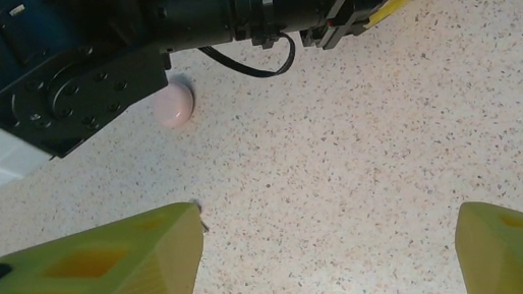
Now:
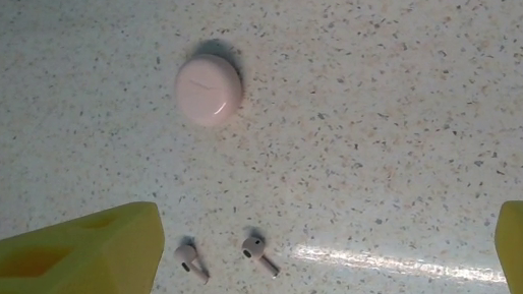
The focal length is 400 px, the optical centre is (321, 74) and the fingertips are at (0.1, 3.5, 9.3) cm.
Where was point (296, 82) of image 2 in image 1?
[225, 97]
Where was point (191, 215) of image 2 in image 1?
[157, 195]
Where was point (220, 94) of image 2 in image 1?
[178, 103]
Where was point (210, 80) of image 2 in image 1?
[173, 95]
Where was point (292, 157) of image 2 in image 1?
[220, 146]
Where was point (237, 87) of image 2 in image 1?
[190, 102]
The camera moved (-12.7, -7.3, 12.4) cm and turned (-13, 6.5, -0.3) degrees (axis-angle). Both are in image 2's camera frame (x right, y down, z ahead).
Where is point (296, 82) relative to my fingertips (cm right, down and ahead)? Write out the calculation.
In image 1: (225, 97)
Lens distortion: small
Corrected for the turn = (225, 97) rotated by (13, -6.5, 0.3) degrees = (174, 4)
Shift in x = 174 - 296 = -122 px
Pixels from centre = 174 - 321 = -147 px
Depth = (focal length * move right - pixels from centre * move ahead) / shift = (400 * (-12.7) - (-147) * 12.4) / (-122) = (-5080 - (-1822.8)) / (-122) = -3257.2 / (-122) = 26.7 cm
Right of the camera = (x - centre x) * depth / focal length = (296 - 321) * 26.7 / 400 = -1.7 cm
Down from the camera = (y - centre y) * depth / focal length = (82 - 74) * 26.7 / 400 = 0.5 cm
Offset = (right, down, depth) - fingertips = (-1.7, 0.5, 26.7) - (0.1, 3.5, 9.3) = (-1.8, -3.0, 17.4) cm
Between the fingers? no
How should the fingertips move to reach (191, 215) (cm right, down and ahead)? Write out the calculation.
In image 1: (157, 195)
Lens distortion: small
Corrected for the turn = (157, 195) rotated by (13, -6.5, 0.3) degrees = (109, 104)
Shift in y = 104 - 215 = -111 px
Pixels from centre = 104 - 74 = 30 px
Depth = (focal length * move down - pixels from centre * move ahead) / shift = (400 * (-7.3) - 30 * 12.4) / (-111) = (-2920 - 372) / (-111) = -3292 / (-111) = 29.7 cm
Right of the camera = (x - centre x) * depth / focal length = (191 - 321) * 29.7 / 400 = -9.7 cm
Down from the camera = (y - centre y) * depth / focal length = (215 - 74) * 29.7 / 400 = 10.5 cm
Offset = (right, down, depth) - fingertips = (-9.7, 10.5, 29.7) - (0.1, 3.5, 9.3) = (-9.8, 7.0, 20.4) cm
Between the fingers? no
